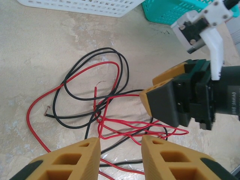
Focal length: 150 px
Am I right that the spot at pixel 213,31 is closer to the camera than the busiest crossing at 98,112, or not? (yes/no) yes
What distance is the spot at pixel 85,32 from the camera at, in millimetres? around 271 mm
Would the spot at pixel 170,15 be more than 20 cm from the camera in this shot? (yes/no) yes
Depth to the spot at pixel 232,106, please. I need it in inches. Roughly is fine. around 6 in
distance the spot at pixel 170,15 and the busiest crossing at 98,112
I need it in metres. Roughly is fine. around 0.28 m
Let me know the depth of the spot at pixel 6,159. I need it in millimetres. around 172 mm
